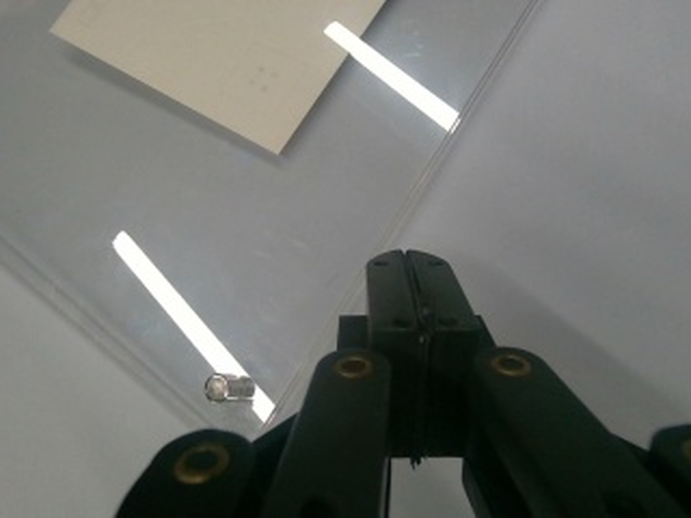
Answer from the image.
I need to know if the white tabletop @ (664, 195) is closer than 20 centimeters to the camera.
Yes.
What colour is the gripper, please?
The gripper is black.
Please report the distance between the lens and the surface at (91, 361). I need it in centimetres. Answer in a sentence.
The camera is 16.5 centimeters from the surface at (91, 361).
What's the distance from my viewpoint to the surface at (614, 378)? I need it in centimetres. Tell me briefly.
Approximately 11.7 centimeters.
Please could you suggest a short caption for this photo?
Gripper above a clear sheet
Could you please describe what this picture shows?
A robot gripper is held above a pale surface with a clear, shiny sheet on it, along with a beige flat piece and a small metallic cylindrical object.
